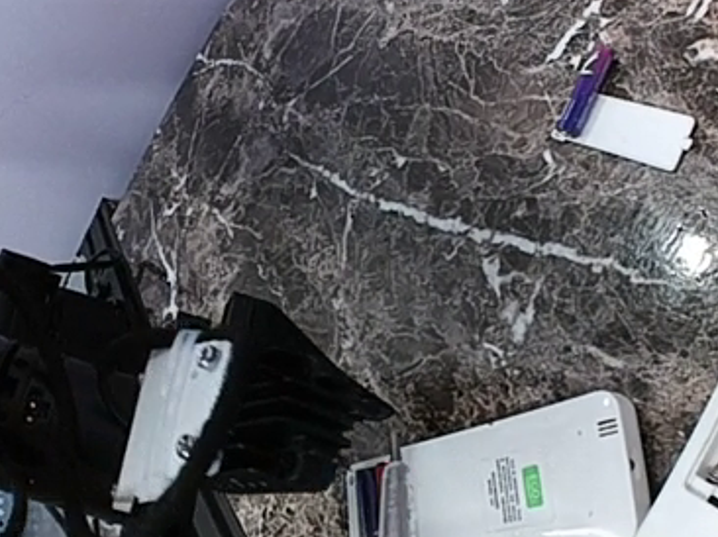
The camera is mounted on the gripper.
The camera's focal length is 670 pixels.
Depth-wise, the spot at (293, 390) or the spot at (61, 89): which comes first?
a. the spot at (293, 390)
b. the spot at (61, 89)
a.
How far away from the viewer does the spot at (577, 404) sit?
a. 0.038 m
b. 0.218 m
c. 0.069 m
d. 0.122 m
b.
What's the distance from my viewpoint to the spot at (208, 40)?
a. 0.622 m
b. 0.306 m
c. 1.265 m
a.
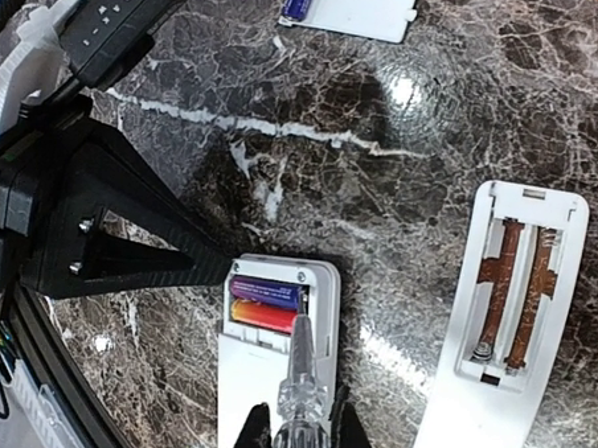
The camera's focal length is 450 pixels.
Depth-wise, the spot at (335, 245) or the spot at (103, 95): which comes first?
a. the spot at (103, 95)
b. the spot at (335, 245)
b.
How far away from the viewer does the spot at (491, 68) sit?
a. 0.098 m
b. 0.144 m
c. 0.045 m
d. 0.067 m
b.
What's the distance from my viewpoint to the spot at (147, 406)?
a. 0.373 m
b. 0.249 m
b.
